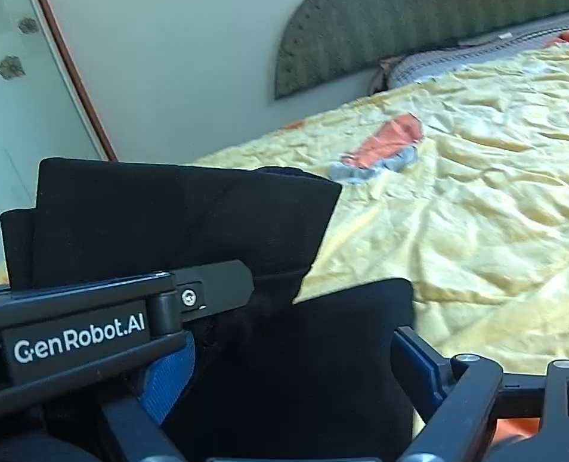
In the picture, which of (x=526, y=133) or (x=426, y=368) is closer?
(x=426, y=368)

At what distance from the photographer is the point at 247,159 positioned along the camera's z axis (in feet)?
2.27

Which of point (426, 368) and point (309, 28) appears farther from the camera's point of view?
point (309, 28)

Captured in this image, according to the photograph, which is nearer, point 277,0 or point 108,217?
point 108,217

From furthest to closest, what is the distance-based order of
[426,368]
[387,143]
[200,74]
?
[200,74], [387,143], [426,368]

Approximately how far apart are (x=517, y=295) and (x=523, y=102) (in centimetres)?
32.5

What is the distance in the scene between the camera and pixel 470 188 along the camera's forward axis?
303 millimetres

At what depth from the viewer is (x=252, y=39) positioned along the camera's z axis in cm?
143.8

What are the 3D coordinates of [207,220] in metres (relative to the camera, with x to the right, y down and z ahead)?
(-0.024, -0.003, 0.139)

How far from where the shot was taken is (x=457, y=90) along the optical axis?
59.3 centimetres

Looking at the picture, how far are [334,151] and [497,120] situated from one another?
209mm

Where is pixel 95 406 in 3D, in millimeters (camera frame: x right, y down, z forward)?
(-35, 33, 73)

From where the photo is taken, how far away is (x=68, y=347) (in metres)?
0.07

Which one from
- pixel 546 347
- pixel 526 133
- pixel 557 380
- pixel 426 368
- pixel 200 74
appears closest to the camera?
pixel 557 380

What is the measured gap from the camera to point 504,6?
1.19m

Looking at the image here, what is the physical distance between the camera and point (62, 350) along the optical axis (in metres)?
0.07

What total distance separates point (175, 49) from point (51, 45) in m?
0.54

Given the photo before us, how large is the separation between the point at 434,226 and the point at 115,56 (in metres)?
1.62

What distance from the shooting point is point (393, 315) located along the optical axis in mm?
215

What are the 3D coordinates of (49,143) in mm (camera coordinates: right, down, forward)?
(-836, -309, 1416)

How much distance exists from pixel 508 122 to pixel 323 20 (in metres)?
1.10

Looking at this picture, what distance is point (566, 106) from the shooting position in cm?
37.3
